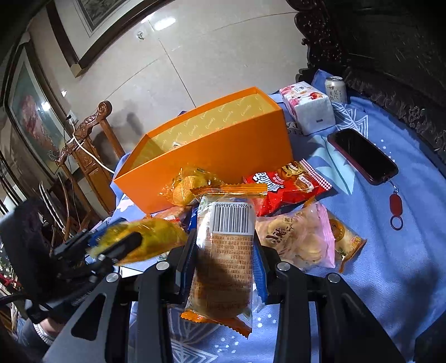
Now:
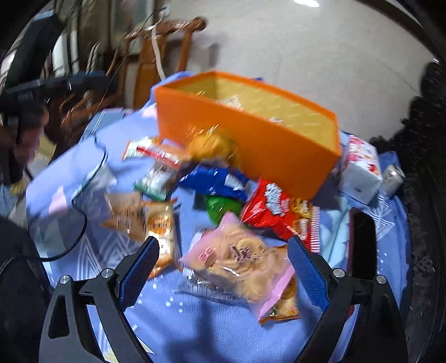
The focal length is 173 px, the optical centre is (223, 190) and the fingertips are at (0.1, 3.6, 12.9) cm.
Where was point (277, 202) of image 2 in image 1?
[271, 182]
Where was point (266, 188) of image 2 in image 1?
[254, 180]
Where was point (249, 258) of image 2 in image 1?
[285, 234]
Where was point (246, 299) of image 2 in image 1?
[312, 263]
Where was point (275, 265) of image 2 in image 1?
[309, 221]
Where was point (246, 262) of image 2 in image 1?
[286, 237]
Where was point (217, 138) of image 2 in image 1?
[189, 177]
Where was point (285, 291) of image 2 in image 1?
[335, 233]
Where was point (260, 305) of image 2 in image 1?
[325, 256]
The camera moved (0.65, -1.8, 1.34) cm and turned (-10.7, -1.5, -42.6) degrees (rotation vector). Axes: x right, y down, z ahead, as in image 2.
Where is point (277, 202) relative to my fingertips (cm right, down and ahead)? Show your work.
In image 1: (271, 182)
Lens distortion: small
Without the rotation = (271, 182) rotated by (10.7, 1.5, 42.6) degrees = (280, 189)
Parallax in y = 189 - 202 = -13 px
Pixels from centre = 189 - 190 = -1 px
Depth = (focal length × move down - pixels from centre × move ahead) / parallax = (173 × (-1.8) - (-1) × 1.34) / (-13) = (-311.4 - (-1.34)) / (-13) = -310.06 / (-13) = 23.9 cm
Right of the camera ≈ 7.7 cm
Down from the camera ≈ 1.8 cm
From the fingertips = (right, down, depth) - fingertips = (7.7, 1.8, 23.9) - (0.1, 3.6, 12.9) = (7.6, -1.8, 11.0) cm
Is that point where the fingertips would close? no
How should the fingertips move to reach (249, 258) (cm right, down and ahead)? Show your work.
In image 1: (285, 234)
Lens distortion: small
Without the rotation = (285, 234) rotated by (10.7, 1.5, 42.6) degrees = (253, 234)
Parallax in y = 234 - 258 = -24 px
Pixels from centre = 234 - 190 = 44 px
Depth = (focal length × move down - pixels from centre × move ahead) / parallax = (173 × (-1.8) - 44 × 1.34) / (-24) = (-311.4 - 58.96) / (-24) = -370.36 / (-24) = 15.4 cm
Right of the camera ≈ 2.4 cm
Down from the camera ≈ 6.5 cm
From the fingertips = (right, down, depth) - fingertips = (2.4, 6.5, 15.4) - (0.1, 3.6, 12.9) = (2.3, 2.9, 2.5) cm
Is that point where the fingertips would close? no
